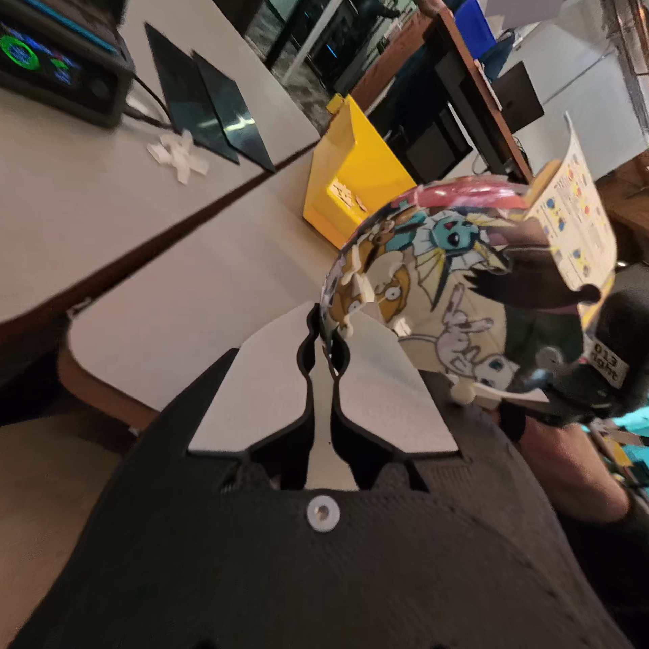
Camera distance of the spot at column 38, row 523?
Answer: 14.3 cm
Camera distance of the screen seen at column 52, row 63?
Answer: 16.3 cm
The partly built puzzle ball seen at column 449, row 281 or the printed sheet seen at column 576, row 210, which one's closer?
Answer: the partly built puzzle ball
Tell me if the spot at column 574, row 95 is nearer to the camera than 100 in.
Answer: no
